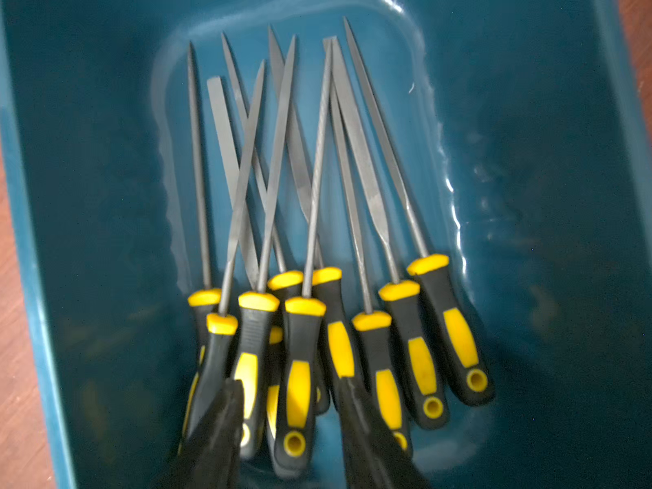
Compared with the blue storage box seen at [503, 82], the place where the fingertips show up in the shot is lower.
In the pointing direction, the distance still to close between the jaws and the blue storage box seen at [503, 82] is 5.3 centimetres.
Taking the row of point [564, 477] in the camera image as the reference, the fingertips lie above it.
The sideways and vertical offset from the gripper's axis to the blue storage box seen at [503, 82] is 7.5 centimetres to the right and 9.2 centimetres up.
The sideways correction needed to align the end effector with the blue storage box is 7.5 centimetres to the right.
